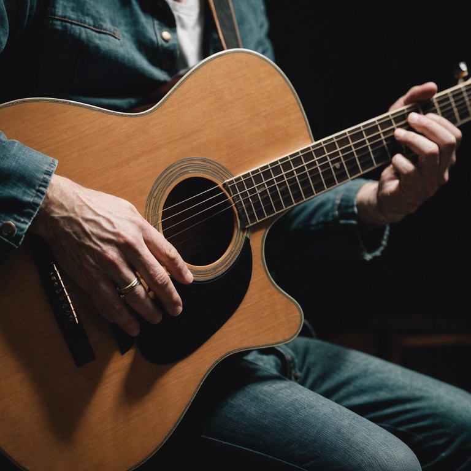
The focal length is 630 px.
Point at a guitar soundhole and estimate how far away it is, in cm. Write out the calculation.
Location: (198, 221)
Edges: (190, 178), (206, 264)
Size in the image = sqrt((206 - 190)^2 + (264 - 178)^2) = 87 px
Real size: about 10.4 cm
Depth = focal length * real size / size in the image = 630 * 10.4 / 87 = 75.3 cm
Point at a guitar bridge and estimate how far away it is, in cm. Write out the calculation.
Location: (62, 303)
Edges: (34, 236), (85, 362)
Size in the image = sqrt((85 - 34)^2 + (362 - 236)^2) = 136 px
Real size: about 14.1 cm
Depth = focal length * real size / size in the image = 630 * 14.1 / 136 = 65.3 cm
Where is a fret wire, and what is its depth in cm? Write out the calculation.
Location: (257, 195)
Edges: (251, 171), (261, 218)
Size in the image = sqrt((261 - 251)^2 + (218 - 171)^2) = 48 px
Real size: about 5.6 cm
Depth = focal length * real size / size in the image = 630 * 5.6 / 48 = 73.5 cm
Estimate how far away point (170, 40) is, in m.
0.78
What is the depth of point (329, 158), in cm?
75.1
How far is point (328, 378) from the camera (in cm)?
86.0
